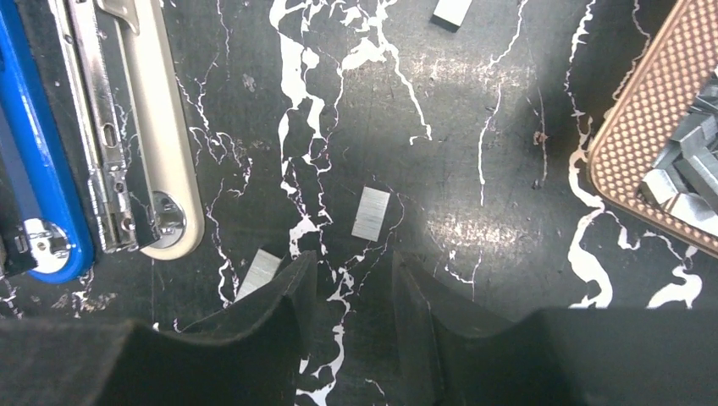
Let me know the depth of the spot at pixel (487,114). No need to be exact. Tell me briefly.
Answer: Around 16 cm.
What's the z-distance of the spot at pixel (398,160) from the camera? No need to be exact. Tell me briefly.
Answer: Its depth is about 17 cm.
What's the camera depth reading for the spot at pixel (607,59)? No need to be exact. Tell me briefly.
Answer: The spot at pixel (607,59) sits about 15 cm away.
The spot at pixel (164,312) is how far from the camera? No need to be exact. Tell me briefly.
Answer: Maybe 19 cm.
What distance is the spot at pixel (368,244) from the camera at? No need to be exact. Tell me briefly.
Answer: It's 18 cm away.
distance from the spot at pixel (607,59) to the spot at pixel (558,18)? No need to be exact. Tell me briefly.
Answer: 3 cm
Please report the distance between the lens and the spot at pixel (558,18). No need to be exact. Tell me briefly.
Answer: It's 15 cm away.
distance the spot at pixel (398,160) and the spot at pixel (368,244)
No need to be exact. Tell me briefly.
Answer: Just about 4 cm.
